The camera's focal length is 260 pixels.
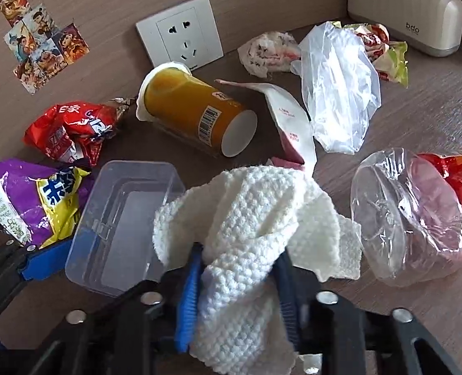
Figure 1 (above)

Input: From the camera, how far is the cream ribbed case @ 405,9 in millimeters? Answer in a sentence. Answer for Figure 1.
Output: It's 202 mm away.
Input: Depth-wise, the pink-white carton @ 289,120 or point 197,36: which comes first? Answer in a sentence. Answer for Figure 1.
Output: That would be the pink-white carton @ 289,120.
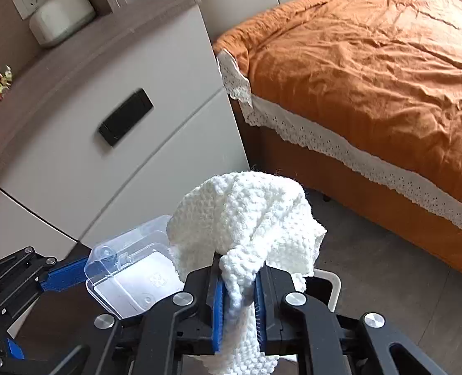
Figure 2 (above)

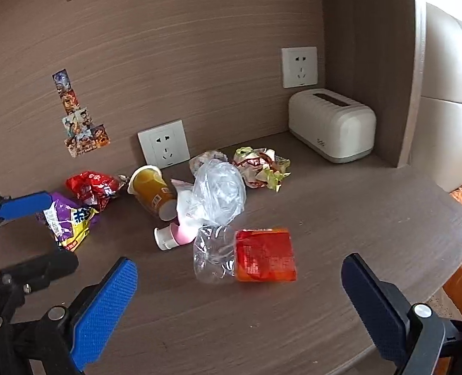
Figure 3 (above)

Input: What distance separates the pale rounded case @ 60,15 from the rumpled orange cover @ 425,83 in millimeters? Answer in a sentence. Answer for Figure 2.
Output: My estimate is 790 mm.
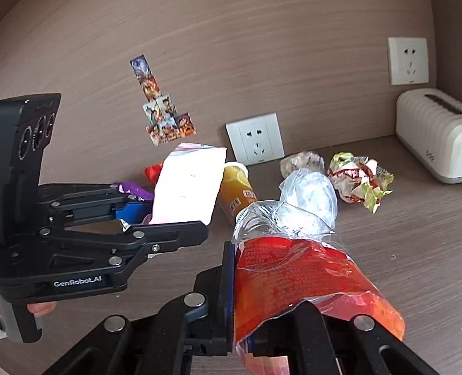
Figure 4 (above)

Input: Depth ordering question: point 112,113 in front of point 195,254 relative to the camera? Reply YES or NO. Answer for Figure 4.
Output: NO.
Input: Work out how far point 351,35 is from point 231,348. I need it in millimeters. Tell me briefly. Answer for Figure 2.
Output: Looks like 783 mm.
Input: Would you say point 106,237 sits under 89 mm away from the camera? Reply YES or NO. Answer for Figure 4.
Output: NO.
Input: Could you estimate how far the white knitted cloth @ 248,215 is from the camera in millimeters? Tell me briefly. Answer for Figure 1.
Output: Roughly 106 mm.
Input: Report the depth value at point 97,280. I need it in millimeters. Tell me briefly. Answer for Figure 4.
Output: Approximately 111 mm.
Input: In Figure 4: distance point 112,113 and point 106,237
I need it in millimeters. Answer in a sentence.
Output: I'd say 358 mm.
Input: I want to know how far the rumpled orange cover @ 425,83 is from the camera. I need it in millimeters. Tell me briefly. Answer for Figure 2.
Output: Maybe 435 mm.
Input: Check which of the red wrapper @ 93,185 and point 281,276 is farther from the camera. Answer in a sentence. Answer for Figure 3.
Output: I think the red wrapper @ 93,185.
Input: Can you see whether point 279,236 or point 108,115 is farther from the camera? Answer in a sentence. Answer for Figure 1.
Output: That would be point 108,115.
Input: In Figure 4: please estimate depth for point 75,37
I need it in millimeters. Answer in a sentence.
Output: I'd estimate 325 mm.
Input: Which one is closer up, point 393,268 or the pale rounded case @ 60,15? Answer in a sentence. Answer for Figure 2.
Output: The nearer one is the pale rounded case @ 60,15.
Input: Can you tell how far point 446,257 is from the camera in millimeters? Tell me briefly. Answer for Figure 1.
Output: Looks like 80 mm.
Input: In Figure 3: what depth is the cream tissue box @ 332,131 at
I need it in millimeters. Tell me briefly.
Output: 389 mm or so.
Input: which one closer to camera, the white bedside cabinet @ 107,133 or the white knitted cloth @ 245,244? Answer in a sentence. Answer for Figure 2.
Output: That's the white knitted cloth.
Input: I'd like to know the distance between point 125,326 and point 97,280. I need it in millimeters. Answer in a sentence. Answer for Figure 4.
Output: I'd say 59 mm.
